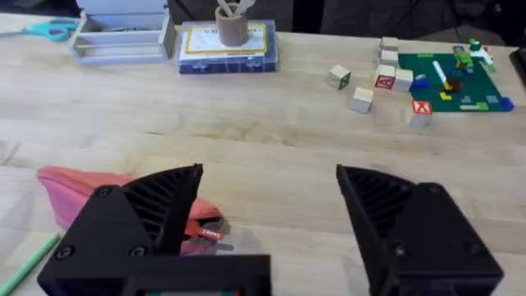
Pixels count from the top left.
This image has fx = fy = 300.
How much is the width of the wooden block at (x=339, y=75) in inches? Just the number.
Answer: 1.7
